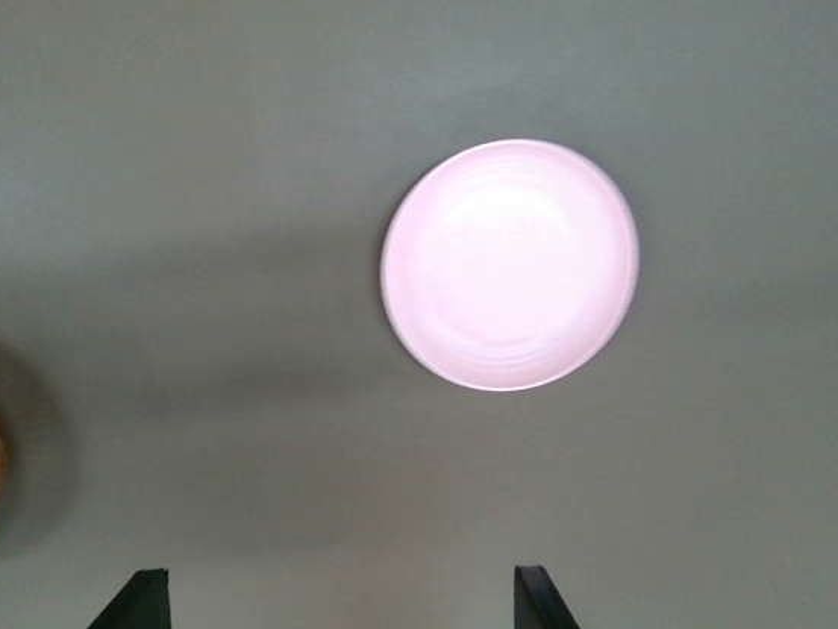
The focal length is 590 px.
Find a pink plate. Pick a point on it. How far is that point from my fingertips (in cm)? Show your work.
Where the fingertips would meet: at (342, 578), depth ≈ 16.4 cm
Pink plate: at (509, 259), depth ≈ 47.2 cm
Forward = object depth - fingertip depth = 47.2 - 16.4 = 30.8 cm
Right of the fingertips ≈ 11.4 cm
Down from the fingertips ≈ -14.4 cm
Total distance = √(forward² + right² + down²) = √(30.8² + 11.4² + (-14.4)²) = 35.9 cm
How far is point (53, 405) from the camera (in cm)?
52.0
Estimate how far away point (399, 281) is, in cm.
47.0
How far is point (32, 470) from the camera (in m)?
0.540
